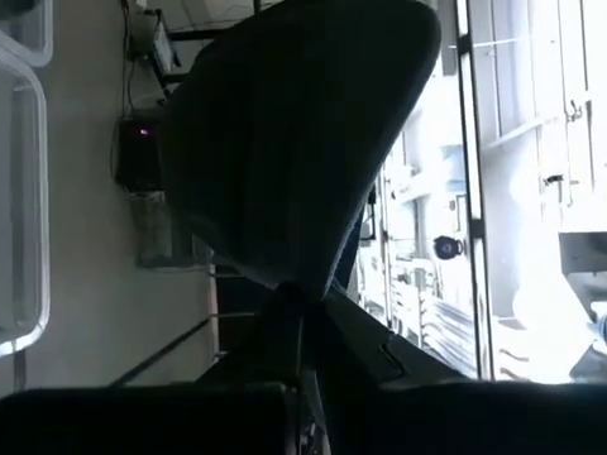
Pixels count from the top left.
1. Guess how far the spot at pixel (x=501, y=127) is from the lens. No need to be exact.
265 cm
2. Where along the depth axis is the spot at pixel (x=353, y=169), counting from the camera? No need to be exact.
10 cm
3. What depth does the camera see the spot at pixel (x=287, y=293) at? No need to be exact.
9 cm
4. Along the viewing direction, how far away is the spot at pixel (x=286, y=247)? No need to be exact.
11 cm
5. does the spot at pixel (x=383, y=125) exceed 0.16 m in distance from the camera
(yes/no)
no
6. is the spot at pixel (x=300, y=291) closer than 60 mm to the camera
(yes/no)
no
